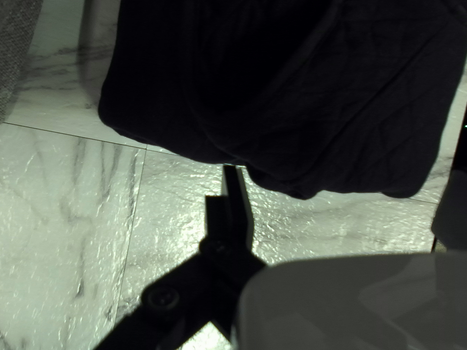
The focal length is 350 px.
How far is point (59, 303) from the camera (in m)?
0.25
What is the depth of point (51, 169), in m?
0.24
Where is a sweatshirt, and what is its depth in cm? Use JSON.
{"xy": [294, 97], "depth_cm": 17.8}
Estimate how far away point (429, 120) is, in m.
0.22
